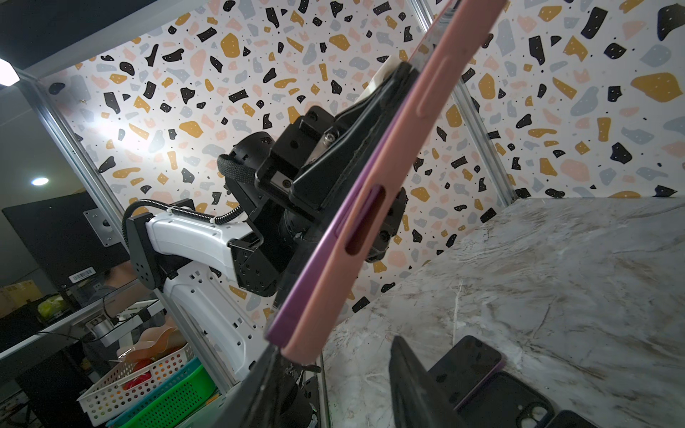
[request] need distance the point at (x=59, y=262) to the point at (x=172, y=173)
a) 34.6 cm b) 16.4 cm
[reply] a
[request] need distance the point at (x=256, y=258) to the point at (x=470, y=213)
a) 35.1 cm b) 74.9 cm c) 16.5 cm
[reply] b
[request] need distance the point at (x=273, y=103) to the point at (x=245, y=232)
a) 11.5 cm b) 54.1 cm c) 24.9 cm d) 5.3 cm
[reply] b
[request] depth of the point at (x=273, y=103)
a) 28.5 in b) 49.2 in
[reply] a
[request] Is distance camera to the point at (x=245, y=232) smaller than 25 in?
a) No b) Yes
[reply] b
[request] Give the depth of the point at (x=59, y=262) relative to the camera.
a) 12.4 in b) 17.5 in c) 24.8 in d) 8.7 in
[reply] c
